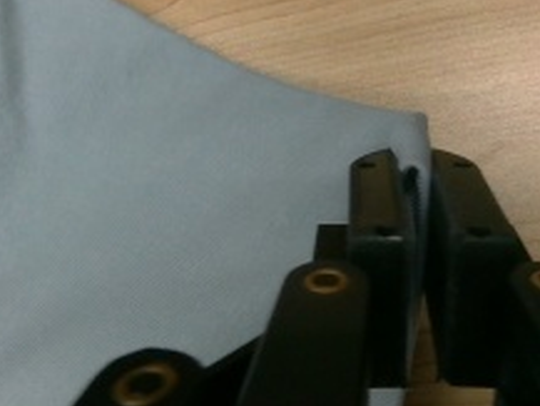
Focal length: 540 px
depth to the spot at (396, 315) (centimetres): 7.8
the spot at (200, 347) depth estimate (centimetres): 12.5
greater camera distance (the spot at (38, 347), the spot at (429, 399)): spot at (38, 347)
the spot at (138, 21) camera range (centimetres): 16.6
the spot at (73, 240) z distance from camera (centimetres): 15.9
